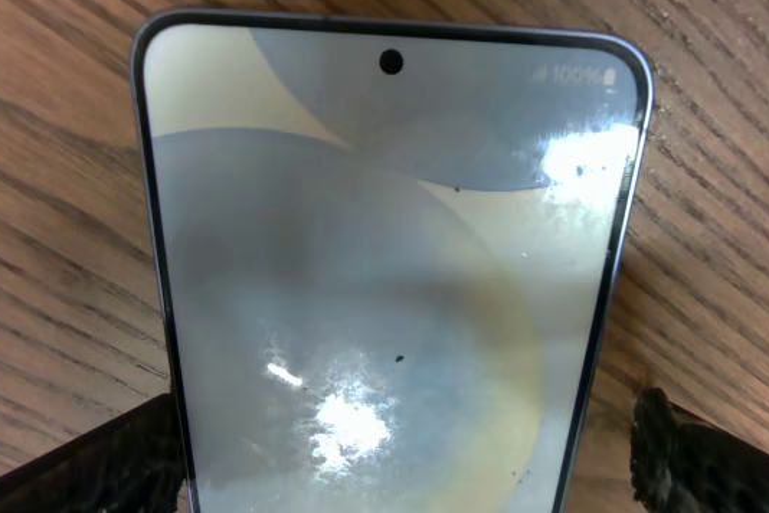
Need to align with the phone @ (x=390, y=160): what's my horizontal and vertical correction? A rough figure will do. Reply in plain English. Shift 0.00 metres left and 0.05 metres up.
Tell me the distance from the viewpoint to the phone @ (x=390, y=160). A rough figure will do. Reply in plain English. 0.07 metres.
